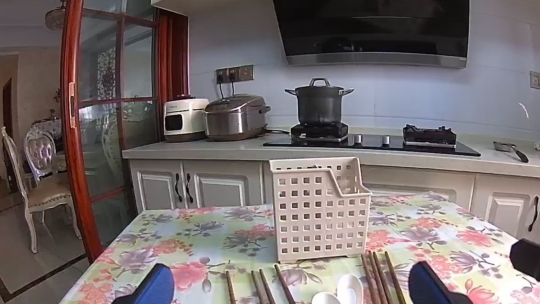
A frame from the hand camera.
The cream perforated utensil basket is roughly fourteen centimetres across.
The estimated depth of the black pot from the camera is one hundred eleven centimetres.
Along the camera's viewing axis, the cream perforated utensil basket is forty centimetres out.
